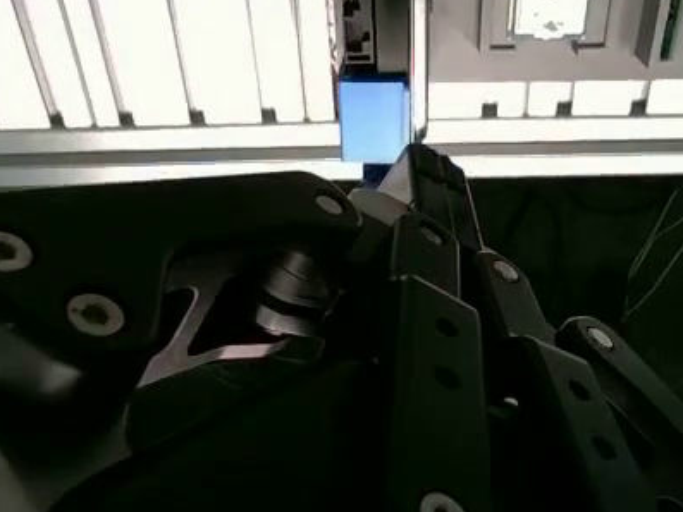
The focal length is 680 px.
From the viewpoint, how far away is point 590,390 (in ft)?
0.312

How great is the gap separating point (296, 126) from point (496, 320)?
280 millimetres

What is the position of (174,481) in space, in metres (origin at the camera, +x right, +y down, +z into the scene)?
(-0.016, 0.022, 0.066)

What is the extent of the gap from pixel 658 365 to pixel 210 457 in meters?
1.714

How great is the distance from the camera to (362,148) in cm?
20.4

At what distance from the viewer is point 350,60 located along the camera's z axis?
0.633 ft

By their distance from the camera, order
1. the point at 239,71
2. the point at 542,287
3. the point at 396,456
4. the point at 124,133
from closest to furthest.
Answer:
the point at 396,456 → the point at 239,71 → the point at 124,133 → the point at 542,287

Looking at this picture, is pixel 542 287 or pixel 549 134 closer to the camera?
pixel 549 134

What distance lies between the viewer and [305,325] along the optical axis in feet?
0.373

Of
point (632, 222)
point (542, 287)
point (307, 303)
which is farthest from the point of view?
point (542, 287)

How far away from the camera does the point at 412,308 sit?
94 millimetres

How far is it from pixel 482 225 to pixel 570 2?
109.1 cm

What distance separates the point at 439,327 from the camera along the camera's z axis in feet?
0.317

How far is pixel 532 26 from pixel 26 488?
0.305 metres

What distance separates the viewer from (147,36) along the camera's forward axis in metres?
0.353

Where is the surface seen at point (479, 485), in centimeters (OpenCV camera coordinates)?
(1.4, 2.4, 7.1)

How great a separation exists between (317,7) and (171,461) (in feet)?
1.005

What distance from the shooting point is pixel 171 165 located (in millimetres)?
396

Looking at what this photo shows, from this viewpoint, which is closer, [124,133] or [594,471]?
[594,471]

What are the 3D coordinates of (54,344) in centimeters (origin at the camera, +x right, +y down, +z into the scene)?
(-2.8, 0.9, 6.9)

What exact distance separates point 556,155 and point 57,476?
13.73 inches

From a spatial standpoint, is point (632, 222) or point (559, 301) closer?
point (632, 222)

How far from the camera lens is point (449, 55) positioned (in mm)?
338
